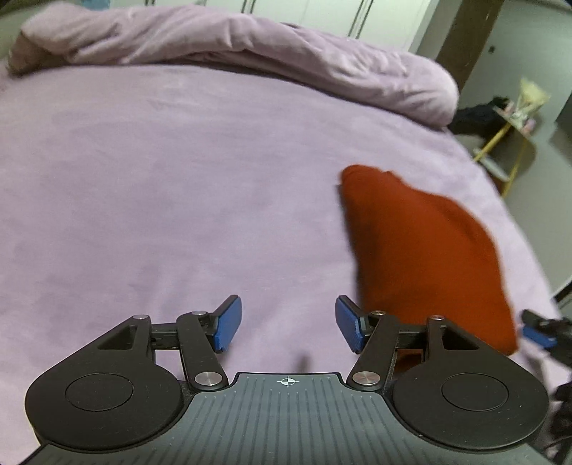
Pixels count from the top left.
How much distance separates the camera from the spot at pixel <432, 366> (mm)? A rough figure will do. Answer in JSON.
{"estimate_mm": 60}
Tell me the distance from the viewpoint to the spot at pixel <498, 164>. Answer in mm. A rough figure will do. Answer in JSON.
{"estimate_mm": 1632}
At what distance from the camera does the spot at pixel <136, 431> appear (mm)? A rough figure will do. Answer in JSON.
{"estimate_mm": 38}
